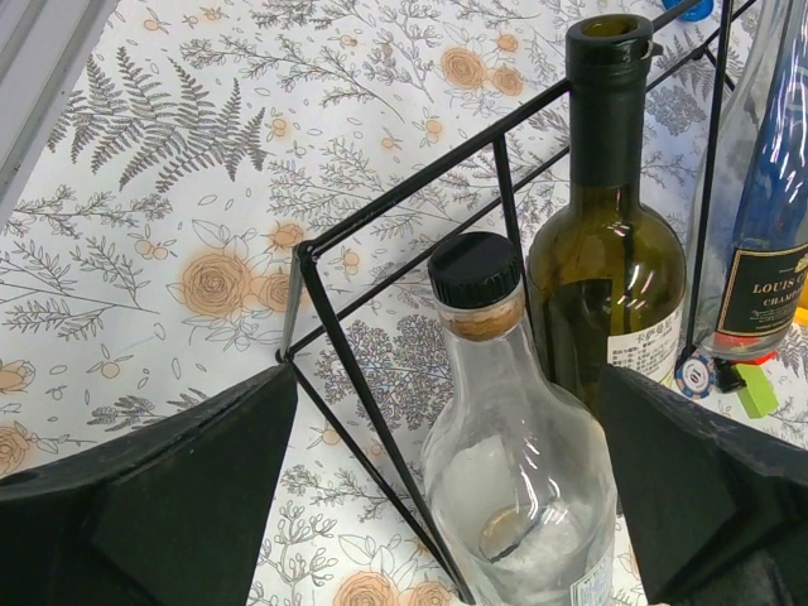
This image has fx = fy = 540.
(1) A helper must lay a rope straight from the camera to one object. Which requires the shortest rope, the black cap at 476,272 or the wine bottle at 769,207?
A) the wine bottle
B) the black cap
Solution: B) the black cap
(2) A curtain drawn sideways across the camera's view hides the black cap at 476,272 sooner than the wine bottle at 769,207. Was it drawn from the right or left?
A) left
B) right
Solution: A) left
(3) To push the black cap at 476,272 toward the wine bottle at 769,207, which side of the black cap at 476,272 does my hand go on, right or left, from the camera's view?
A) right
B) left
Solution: B) left
